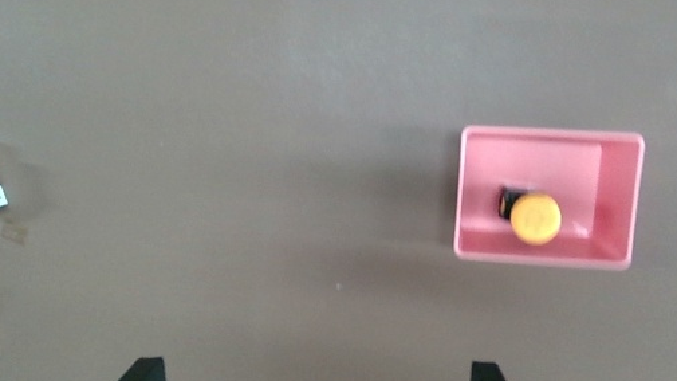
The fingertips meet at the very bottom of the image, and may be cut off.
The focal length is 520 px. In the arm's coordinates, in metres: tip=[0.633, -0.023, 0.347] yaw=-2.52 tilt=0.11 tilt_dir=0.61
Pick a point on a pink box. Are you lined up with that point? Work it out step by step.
Pink box: at (590, 171)
Where the gripper would land: (381, 205)
Offset right in the image ≈ 0.197 m
Offset up in the image ≈ 0.033 m
Image right, in the arm's axes = (cos(yaw), sin(yaw)) = (cos(-2.52), sin(-2.52)) = (-0.813, -0.582)
Image up, in the arm's axes = (-sin(yaw), cos(yaw)) = (0.582, -0.813)
Move = offset right × image right + offset up × image up = 0.197 × (-0.813, -0.582) + 0.033 × (0.582, -0.813) = (-0.141, -0.141) m
Target = tip + move = (0.633, -0.023) + (-0.141, -0.141) = (0.492, -0.164) m
Length of the move = √((-0.141)² + (-0.141)²) = 0.199 m
Lined up (within 0.02 m)? 0.199 ≥ 0.02, so no
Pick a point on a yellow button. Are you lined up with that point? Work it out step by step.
Yellow button: at (536, 218)
Where the gripper would land: (381, 205)
Offset right in the image ≈ 0.129 m
Offset up in the image ≈ 0.002 m
Image right, in the arm's axes = (cos(yaw), sin(yaw)) = (cos(-2.52), sin(-2.52)) = (-0.813, -0.582)
Image up, in the arm's axes = (-sin(yaw), cos(yaw)) = (0.582, -0.813)
Move = offset right × image right + offset up × image up = 0.129 × (-0.813, -0.582) + 0.002 × (0.582, -0.813) = (-0.104, -0.077) m
Target = tip + move = (0.633, -0.023) + (-0.104, -0.077) = (0.529, -0.100) m
Length of the move = √((-0.104)² + (-0.077)²) = 0.129 m
Lined up (within 0.02 m)? 0.129 ≥ 0.02, so no
